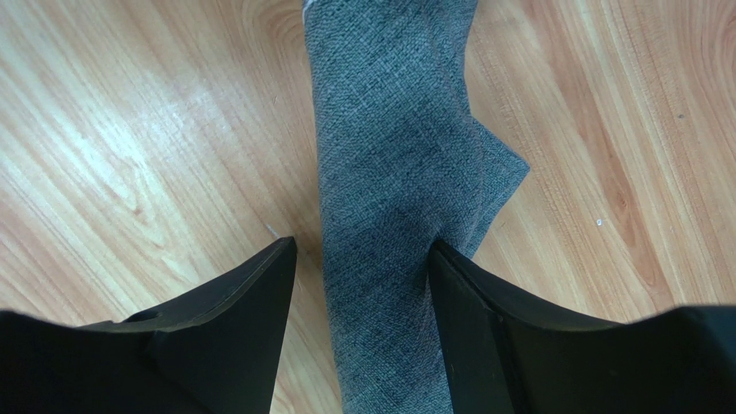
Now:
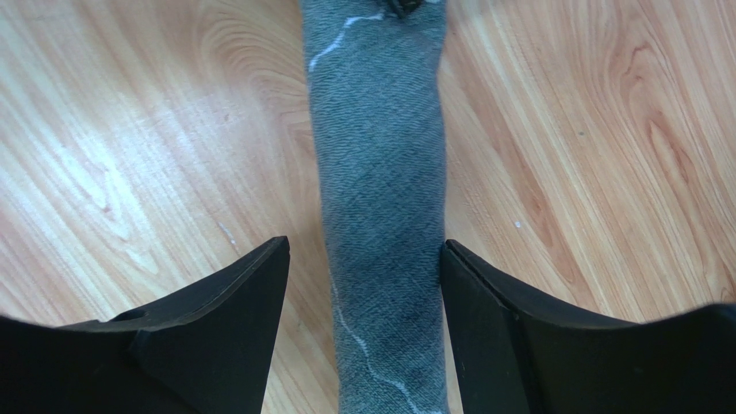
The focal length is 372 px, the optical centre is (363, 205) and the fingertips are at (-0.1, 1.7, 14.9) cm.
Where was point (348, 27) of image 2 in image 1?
out of view
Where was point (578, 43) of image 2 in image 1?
[690, 5]
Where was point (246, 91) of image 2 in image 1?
[297, 67]
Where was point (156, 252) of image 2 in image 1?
[195, 259]
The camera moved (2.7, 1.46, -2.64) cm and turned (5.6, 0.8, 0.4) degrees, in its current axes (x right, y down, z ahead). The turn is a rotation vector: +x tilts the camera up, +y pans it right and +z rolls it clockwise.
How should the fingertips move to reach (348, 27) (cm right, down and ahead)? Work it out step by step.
In image 1: out of view, so can't triangulate
Estimated depth: about 14.1 cm
Right of the camera = (x - centre x) * depth / focal length = (348 - 363) * 14.1 / 372 = -0.6 cm
Down from the camera = (y - centre y) * depth / focal length = (27 - 205) * 14.1 / 372 = -6.7 cm
Offset = (right, down, depth) - fingertips = (-0.6, -6.7, 14.1) - (-0.1, 1.7, 14.9) = (-0.5, -8.4, -0.8) cm
Between the fingers? no
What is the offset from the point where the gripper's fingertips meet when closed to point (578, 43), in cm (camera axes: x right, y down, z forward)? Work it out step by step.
In image 1: (690, 5)
Lens distortion: small
Corrected for the turn = (690, 5) rotated by (-5.6, -0.8, -0.4) degrees = (665, 50)
Disparity in x = 665 - 578 = 87 px
Pixels from centre = 665 - 363 = 302 px
Depth = (focal length * move right - pixels from centre * move ahead) / disparity = (372 * 2.7 - 302 * (-2.64)) / 87 = (1004.4 - (-797.28)) / 87 = 1801.68 / 87 = 20.7 cm
Right of the camera: about 12.1 cm
Down from the camera: about -9.2 cm
Offset = (right, down, depth) - fingertips = (12.1, -9.2, 20.7) - (-0.1, 1.7, 14.9) = (12.2, -10.9, 5.8) cm
Between the fingers? no
